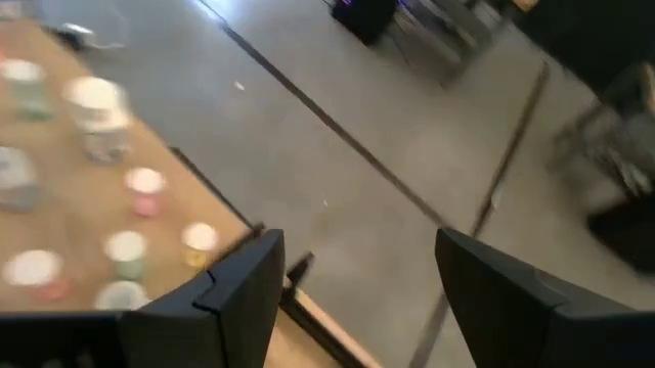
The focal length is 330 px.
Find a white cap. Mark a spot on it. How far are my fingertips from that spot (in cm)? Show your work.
Where the fingertips would meet: at (366, 241), depth ≈ 10.9 cm
White cap: at (126, 243), depth ≈ 27.5 cm
Forward = object depth - fingertip depth = 27.5 - 10.9 = 16.6 cm
Right of the fingertips ≈ -18.5 cm
Down from the fingertips ≈ 3.1 cm
Straight-line distance = sqrt(forward^2 + right^2 + down^2) = sqrt(16.6^2 + (-18.5)^2 + 3.1^2) = 25.0 cm
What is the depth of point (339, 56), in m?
2.464
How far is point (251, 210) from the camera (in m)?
1.507
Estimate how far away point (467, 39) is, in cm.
297.8
